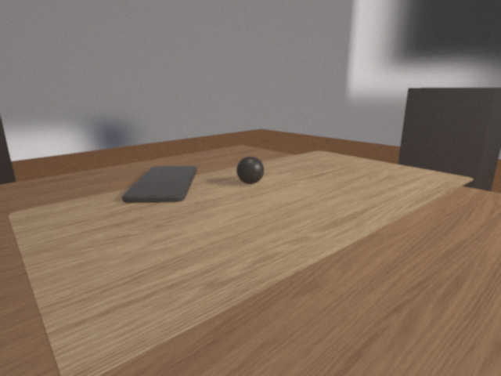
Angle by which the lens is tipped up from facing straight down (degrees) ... 72
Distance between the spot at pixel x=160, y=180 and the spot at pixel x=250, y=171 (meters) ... 0.129
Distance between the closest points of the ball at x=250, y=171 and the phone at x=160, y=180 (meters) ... 0.065
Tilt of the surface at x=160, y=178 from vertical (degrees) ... 90
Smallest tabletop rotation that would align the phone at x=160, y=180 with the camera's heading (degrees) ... 3
